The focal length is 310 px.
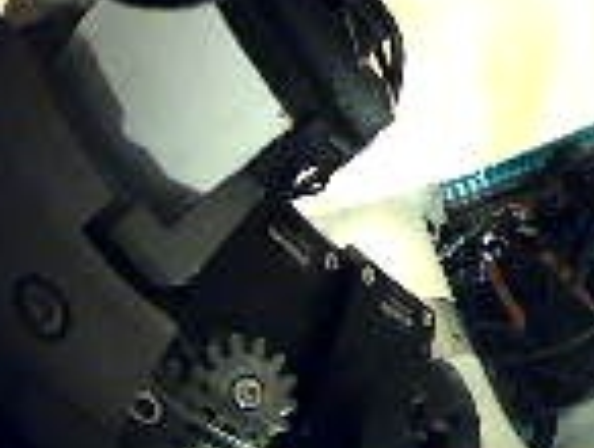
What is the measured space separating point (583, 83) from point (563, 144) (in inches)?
5.36

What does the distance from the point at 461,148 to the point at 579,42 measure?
0.115m

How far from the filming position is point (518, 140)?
18.9cm

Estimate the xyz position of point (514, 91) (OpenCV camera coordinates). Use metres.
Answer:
(0.137, -0.074, 0.153)

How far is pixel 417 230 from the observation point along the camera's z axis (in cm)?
24.9

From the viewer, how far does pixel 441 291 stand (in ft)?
0.719

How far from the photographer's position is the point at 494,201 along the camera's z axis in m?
0.324

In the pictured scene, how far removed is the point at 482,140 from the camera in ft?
0.617

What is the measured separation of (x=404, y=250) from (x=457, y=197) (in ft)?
0.422

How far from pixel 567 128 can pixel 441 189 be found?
0.447 feet

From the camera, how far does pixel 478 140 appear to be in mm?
188

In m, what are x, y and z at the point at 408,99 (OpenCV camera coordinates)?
(0.062, -0.068, 0.162)

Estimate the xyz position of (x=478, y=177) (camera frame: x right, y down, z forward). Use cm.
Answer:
(17.7, -3.5, 28.3)

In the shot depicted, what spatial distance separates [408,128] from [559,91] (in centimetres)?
11.8

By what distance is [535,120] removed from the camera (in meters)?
0.173

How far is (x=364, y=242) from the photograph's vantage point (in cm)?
23.6

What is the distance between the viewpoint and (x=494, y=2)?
0.347 ft
